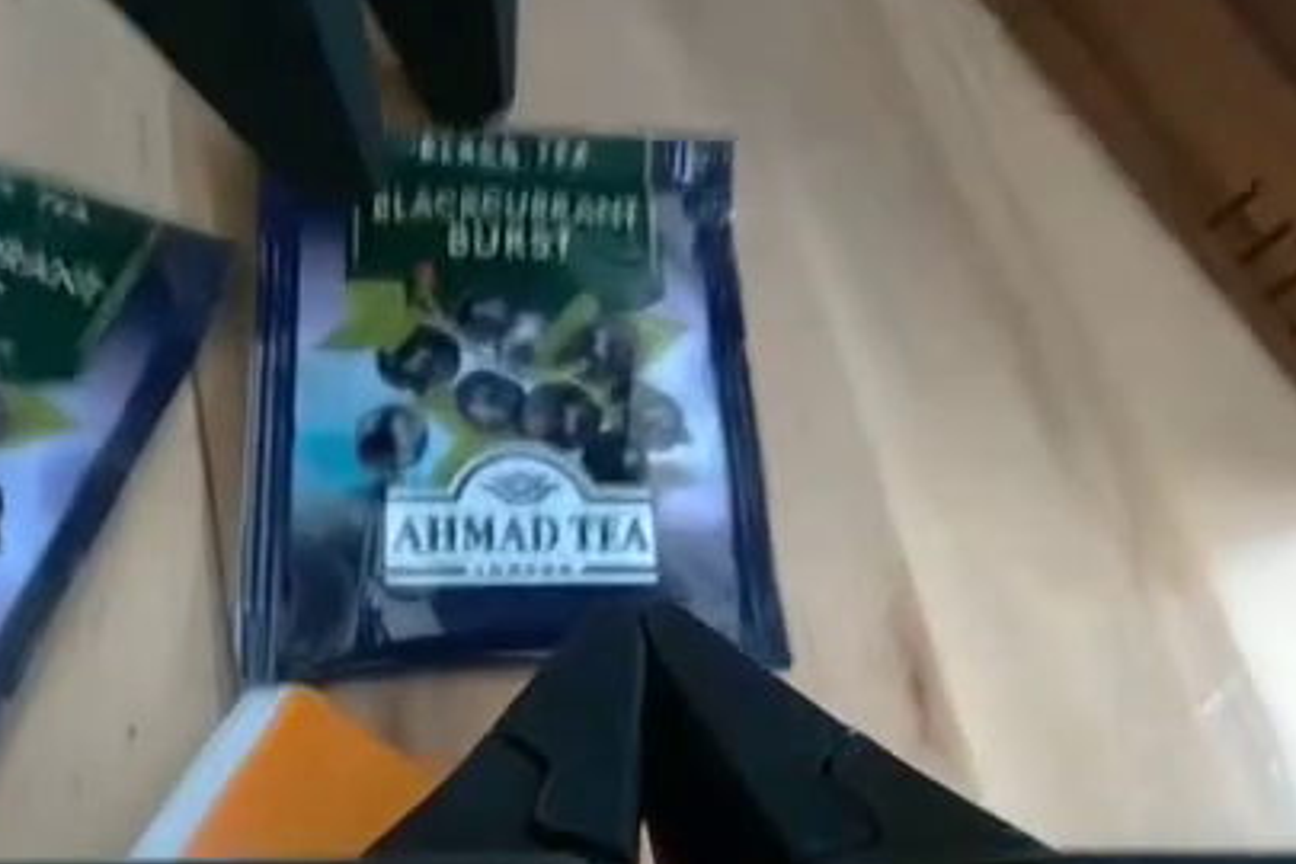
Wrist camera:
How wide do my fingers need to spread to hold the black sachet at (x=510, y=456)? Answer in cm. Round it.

roughly 6 cm

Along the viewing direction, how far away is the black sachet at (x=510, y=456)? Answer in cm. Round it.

roughly 13 cm

